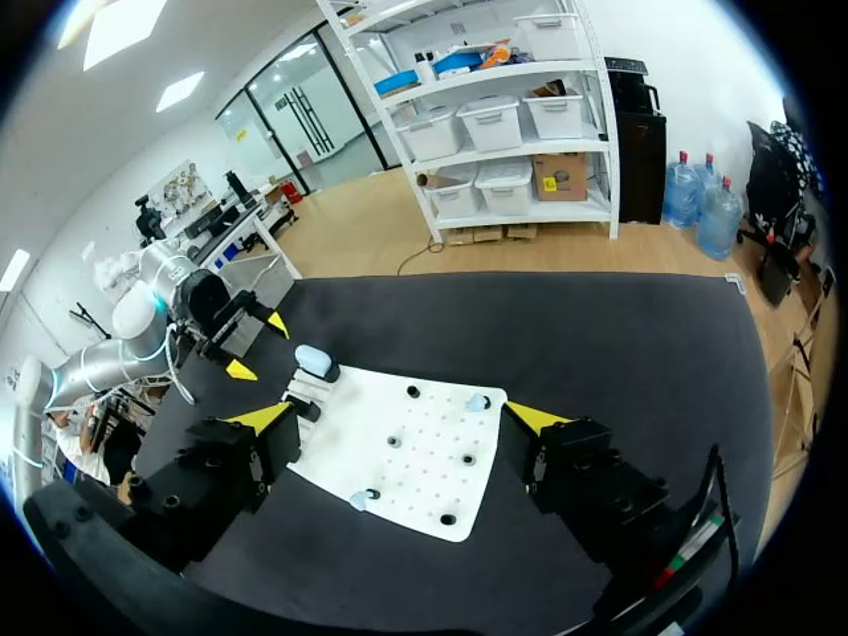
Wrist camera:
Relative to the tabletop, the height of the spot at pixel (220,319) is 12.9 cm.
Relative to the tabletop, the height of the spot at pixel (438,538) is 0.0 cm.
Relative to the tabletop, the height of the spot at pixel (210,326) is 13.5 cm.
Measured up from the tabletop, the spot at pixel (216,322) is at 13.0 cm.
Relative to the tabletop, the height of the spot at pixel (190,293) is 19.6 cm.
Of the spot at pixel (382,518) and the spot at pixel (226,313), the spot at pixel (382,518) is lower.
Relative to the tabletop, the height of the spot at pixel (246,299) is 11.8 cm.
